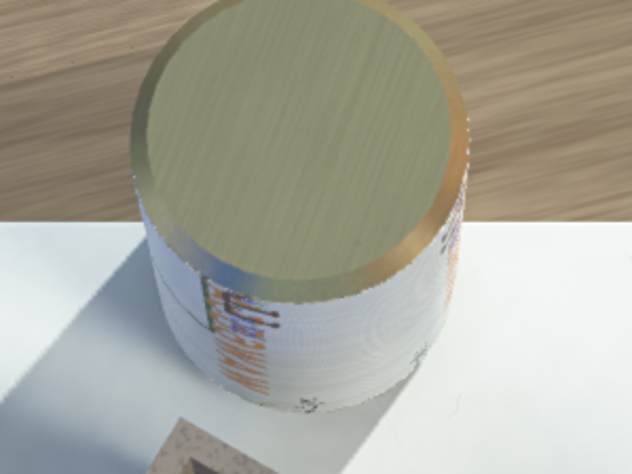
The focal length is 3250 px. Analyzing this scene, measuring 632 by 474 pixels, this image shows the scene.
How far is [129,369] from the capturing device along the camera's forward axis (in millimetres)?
805

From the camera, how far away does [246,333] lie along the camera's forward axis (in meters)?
0.731

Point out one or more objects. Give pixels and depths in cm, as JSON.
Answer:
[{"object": "can", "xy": [303, 193], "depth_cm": 70.2}]

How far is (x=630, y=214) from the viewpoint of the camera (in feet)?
2.678

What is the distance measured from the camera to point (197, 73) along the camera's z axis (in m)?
0.710
